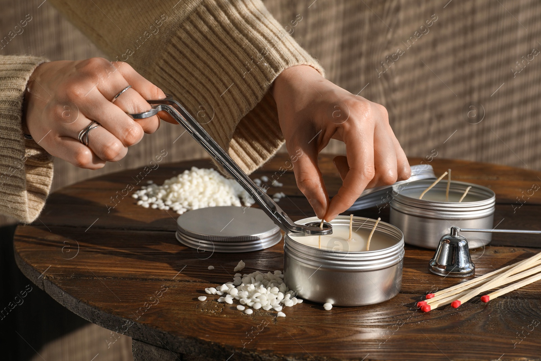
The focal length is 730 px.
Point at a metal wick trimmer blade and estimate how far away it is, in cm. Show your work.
Position in the image: (230, 165)
Endpoints: (147, 100), (329, 233)
Size in pixels = √((329 − 147)² + (233 − 100)²) = 225 px
True size ≈ 17.9 cm
Depth = focal length × true size / size in pixels = 730 × 17.9 / 225 = 58.1 cm
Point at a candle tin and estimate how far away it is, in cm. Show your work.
Position in the image: (345, 268)
Endpoints: (283, 271), (402, 265)
Size in pixels = √((402 − 283)² + (271 − 265)²) = 119 px
True size ≈ 8.8 cm
Depth = focal length × true size / size in pixels = 730 × 8.8 / 119 = 54.0 cm
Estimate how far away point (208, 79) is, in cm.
72.3
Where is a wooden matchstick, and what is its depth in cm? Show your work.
Position in the image: (467, 284)
Endpoints: (426, 298), (519, 262)
Size in pixels = √((519 − 426)² + (298 − 262)²) = 100 px
True size ≈ 7.8 cm
Depth = focal length × true size / size in pixels = 730 × 7.8 / 100 = 56.9 cm
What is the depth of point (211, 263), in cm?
62.8
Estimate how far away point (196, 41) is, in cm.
72.7
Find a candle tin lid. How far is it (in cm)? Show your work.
Position in the image: (227, 229)
Endpoints: (177, 227), (280, 231)
Size in pixels = √((280 − 177)² + (231 − 227)²) = 103 px
True size ≈ 9.4 cm
Depth = focal length × true size / size in pixels = 730 × 9.4 / 103 = 66.6 cm
